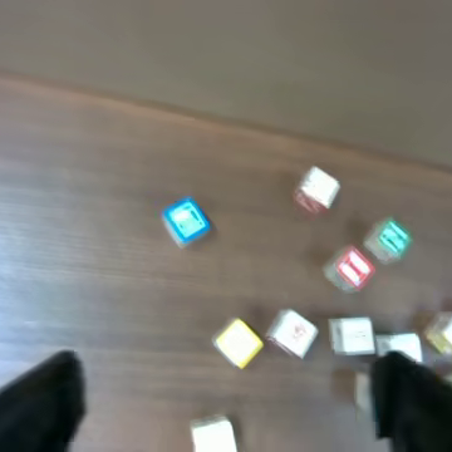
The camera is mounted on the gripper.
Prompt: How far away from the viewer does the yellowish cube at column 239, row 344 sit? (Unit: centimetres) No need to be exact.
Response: Approximately 36 centimetres.

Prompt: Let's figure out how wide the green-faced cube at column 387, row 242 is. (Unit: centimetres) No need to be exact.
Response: Approximately 4 centimetres.

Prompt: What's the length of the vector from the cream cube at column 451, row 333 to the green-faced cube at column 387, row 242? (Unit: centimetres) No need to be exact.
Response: Approximately 11 centimetres.

